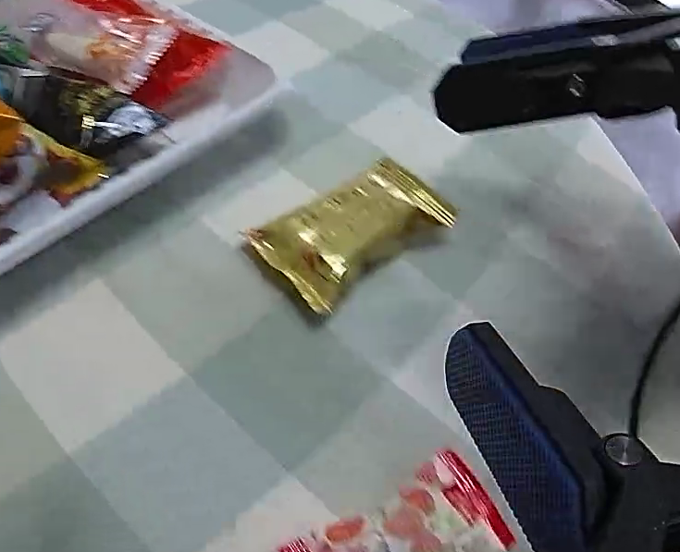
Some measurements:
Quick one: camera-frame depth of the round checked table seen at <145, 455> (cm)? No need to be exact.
Around 18 centimeters.
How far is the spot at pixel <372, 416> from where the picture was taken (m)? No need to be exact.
The depth is 0.21 meters.
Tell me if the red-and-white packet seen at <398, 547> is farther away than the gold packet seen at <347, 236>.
No.
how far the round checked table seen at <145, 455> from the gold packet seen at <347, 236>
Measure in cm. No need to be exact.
It's about 12 centimeters.
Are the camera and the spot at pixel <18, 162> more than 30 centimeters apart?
No.
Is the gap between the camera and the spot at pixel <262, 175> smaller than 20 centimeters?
No.
